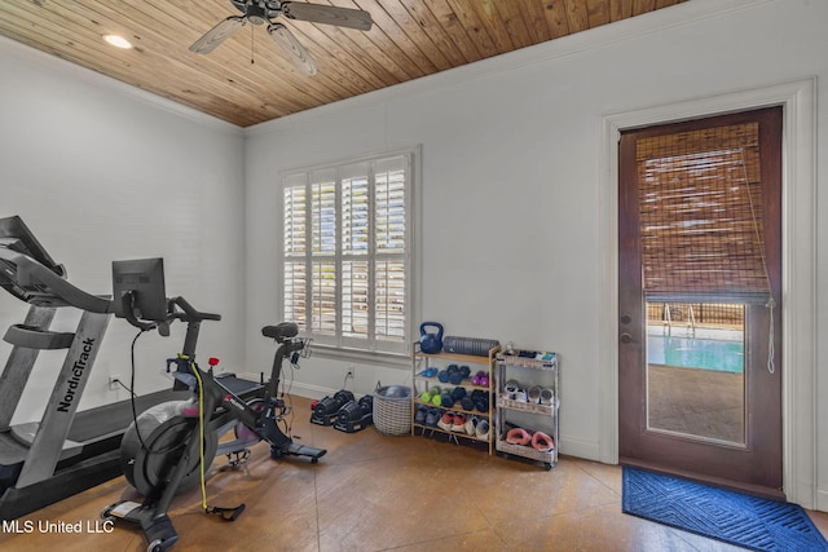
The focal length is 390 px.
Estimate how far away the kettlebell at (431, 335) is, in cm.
330.5
